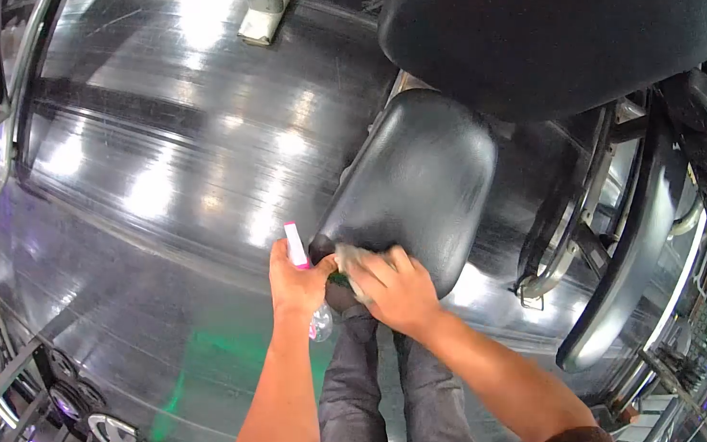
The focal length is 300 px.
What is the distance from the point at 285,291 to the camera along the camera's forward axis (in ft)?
1.169

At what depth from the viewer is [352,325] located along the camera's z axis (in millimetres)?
834

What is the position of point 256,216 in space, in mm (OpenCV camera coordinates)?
(-285, -14, 843)

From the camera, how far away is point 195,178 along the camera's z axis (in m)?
0.823

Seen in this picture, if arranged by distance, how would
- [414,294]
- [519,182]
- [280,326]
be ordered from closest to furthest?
[280,326] → [414,294] → [519,182]

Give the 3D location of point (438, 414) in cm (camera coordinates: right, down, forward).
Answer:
(17.4, 38.7, 48.6)

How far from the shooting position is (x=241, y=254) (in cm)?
86.8

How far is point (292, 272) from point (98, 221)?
0.994 m

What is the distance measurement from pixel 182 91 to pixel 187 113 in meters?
0.081

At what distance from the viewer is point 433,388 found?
0.555 m

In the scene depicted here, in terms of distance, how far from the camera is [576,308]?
113.4cm

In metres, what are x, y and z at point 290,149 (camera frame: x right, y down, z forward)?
(-0.178, -0.202, 0.809)

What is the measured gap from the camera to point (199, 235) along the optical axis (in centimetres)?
85.7

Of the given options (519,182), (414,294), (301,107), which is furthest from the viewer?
(519,182)

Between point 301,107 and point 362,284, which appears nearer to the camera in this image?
point 362,284

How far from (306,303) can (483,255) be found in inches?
31.60

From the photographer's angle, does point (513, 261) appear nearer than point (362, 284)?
No

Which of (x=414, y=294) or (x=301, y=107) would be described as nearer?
(x=414, y=294)

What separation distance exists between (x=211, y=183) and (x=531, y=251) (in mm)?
1168

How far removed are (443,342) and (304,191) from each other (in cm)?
60.8

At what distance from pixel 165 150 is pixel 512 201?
46.52 inches

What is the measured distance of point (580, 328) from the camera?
64.3cm

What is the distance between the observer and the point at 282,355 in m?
0.296
